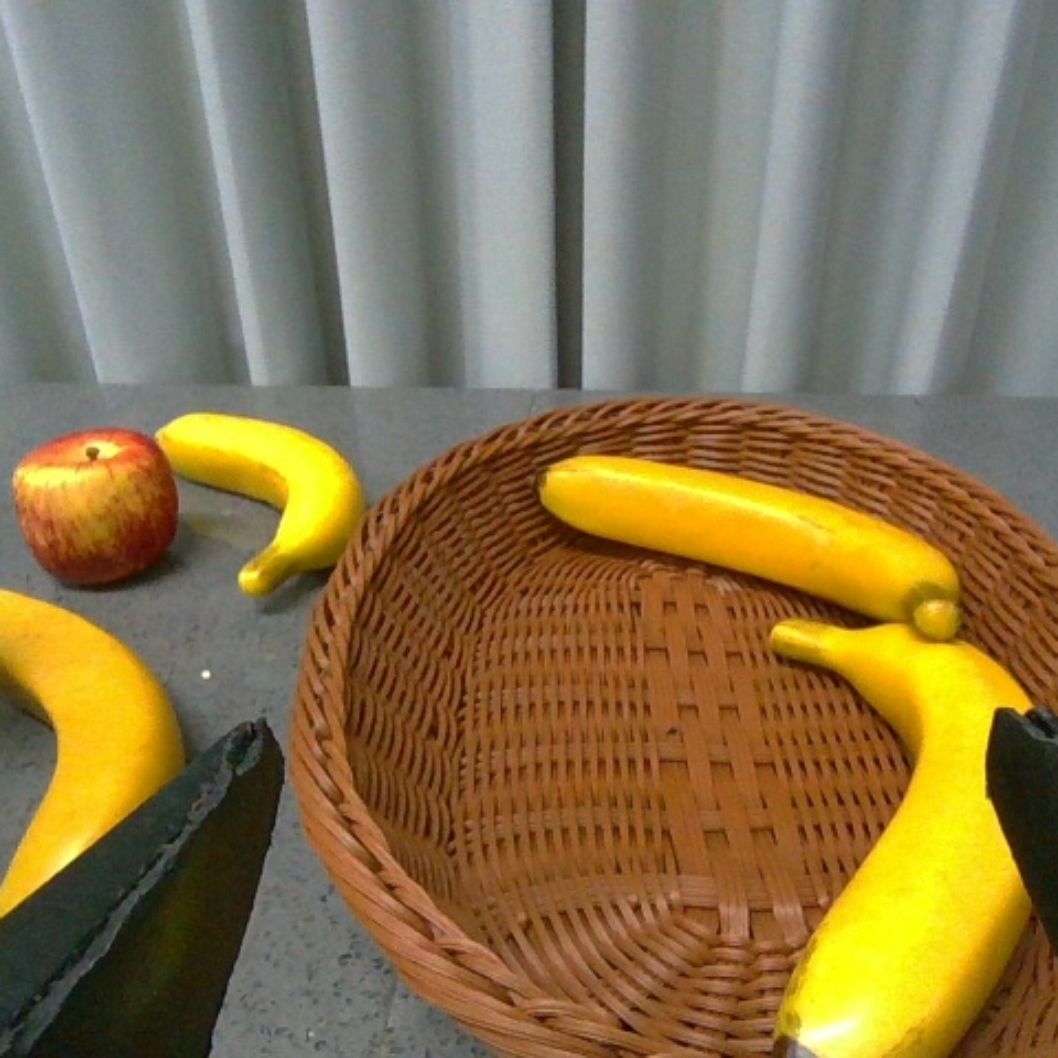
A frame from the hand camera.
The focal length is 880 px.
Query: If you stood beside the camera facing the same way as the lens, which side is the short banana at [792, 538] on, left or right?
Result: right
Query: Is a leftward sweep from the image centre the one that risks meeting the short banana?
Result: no
